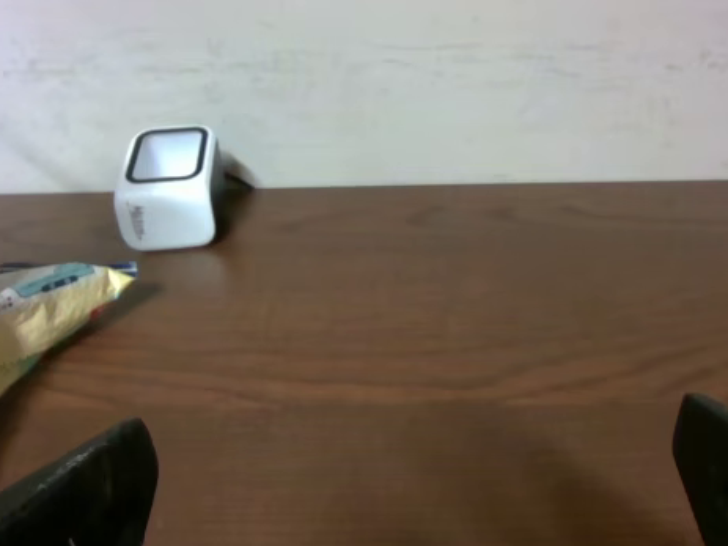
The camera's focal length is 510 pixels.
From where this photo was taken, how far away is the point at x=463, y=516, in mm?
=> 251 millimetres.
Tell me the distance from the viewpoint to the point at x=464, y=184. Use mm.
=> The camera is 602 millimetres from the point at x=464, y=184.
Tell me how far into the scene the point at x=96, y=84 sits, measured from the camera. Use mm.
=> Maybe 581 millimetres.
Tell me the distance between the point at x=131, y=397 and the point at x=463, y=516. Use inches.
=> approx 8.8 inches
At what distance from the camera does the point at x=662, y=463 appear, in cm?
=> It's about 26.5 centimetres away.
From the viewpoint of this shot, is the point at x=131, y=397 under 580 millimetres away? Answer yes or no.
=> yes
